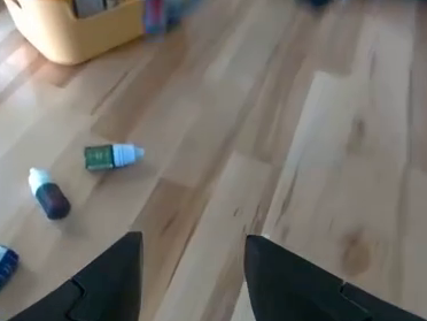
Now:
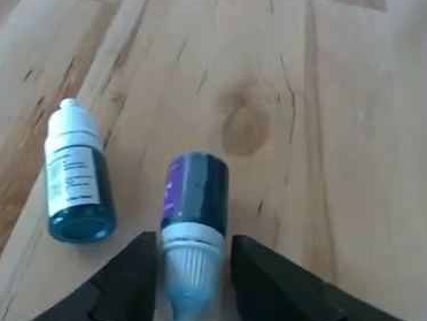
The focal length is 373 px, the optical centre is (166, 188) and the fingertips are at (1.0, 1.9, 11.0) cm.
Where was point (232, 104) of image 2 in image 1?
[348, 243]
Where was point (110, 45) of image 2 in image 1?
[279, 196]
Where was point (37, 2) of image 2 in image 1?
[236, 162]
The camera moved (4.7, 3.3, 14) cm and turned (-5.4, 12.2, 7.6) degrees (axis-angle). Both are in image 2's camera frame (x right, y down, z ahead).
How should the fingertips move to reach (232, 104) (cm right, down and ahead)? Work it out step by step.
Match in image 1: (348, 243)
Lens distortion: small
Corrected for the turn = (348, 243) rotated by (5.4, -12.2, -7.6) degrees = (260, 187)
Disparity in y = 187 - 104 = 83 px
Pixels from centre = 187 - 188 = -1 px
Depth = (focal length · move down - pixels from centre · move ahead) / disparity = (373 · 3.3 - (-1) · 14) / 83 = (1230.9 - (-14)) / 83 = 1244.9 / 83 = 15.0 cm
Right of the camera = (x - centre x) · depth / focal length = (232 - 166) · 15.0 / 373 = 2.7 cm
Down from the camera = (y - centre y) · depth / focal length = (104 - 188) · 15.0 / 373 = -3.4 cm
Offset = (right, down, depth) - fingertips = (2.7, -3.4, 15.0) - (1.0, 1.9, 11.0) = (1.7, -5.3, 4.0) cm
Between the fingers? no
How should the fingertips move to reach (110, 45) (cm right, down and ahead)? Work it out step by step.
Match in image 1: (279, 196)
Lens distortion: small
Corrected for the turn = (279, 196) rotated by (5.4, -12.2, -7.6) degrees = (195, 152)
Disparity in y = 152 - 45 = 107 px
Pixels from centre = 152 - 188 = -36 px
Depth = (focal length · move down - pixels from centre · move ahead) / disparity = (373 · 3.3 - (-36) · 14) / 107 = (1230.9 - (-504)) / 107 = 1734.9 / 107 = 16.2 cm
Right of the camera = (x - centre x) · depth / focal length = (110 - 166) · 16.2 / 373 = -2.4 cm
Down from the camera = (y - centre y) · depth / focal length = (45 - 188) · 16.2 / 373 = -6.2 cm
Offset = (right, down, depth) - fingertips = (-2.4, -6.2, 16.2) - (1.0, 1.9, 11.0) = (-3.4, -8.1, 5.2) cm
Between the fingers? no
